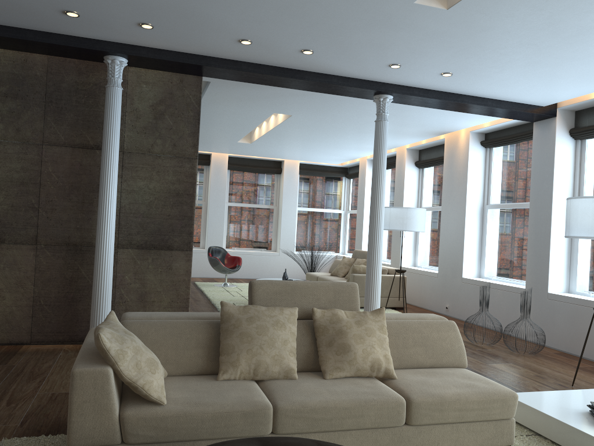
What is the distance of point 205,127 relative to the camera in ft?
29.8

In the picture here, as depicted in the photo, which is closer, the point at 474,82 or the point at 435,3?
the point at 435,3

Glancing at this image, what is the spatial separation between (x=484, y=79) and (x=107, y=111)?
3.90 m

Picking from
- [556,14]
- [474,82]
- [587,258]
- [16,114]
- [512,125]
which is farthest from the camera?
[512,125]

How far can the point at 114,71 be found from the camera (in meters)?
5.08

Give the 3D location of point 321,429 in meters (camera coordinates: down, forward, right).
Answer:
(1.11, 2.77, 0.13)

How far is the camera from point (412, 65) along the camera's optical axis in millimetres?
5141

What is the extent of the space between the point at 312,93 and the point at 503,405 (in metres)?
4.41

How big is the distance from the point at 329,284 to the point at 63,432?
1898mm

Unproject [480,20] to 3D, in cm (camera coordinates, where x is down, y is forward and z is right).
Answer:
(-157, 400, 143)

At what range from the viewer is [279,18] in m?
4.16

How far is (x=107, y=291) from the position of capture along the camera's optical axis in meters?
5.06

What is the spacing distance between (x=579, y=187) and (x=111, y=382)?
617 cm

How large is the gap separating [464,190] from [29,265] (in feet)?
20.6

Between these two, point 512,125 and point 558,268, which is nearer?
point 558,268

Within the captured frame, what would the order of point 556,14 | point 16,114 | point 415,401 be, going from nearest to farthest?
point 415,401, point 556,14, point 16,114

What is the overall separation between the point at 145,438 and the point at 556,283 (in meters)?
5.67

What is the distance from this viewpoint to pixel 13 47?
495 cm

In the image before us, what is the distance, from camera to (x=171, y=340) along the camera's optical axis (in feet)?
10.2

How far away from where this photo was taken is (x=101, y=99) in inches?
209

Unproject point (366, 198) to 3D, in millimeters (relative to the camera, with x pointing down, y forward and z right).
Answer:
(-558, 11926, 1607)

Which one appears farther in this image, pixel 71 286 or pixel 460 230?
pixel 460 230

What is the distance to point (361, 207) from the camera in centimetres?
1203
